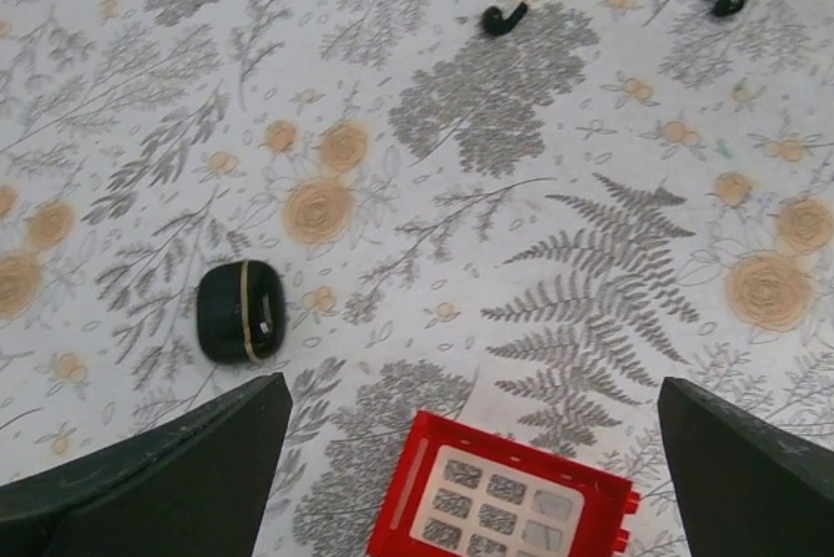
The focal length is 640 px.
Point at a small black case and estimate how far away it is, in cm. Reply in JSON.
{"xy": [239, 309], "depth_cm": 30.9}
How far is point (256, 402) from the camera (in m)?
0.128
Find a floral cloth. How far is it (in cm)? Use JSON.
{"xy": [760, 203], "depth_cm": 32.4}
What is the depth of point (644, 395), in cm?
30.1
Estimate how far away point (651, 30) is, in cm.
36.1
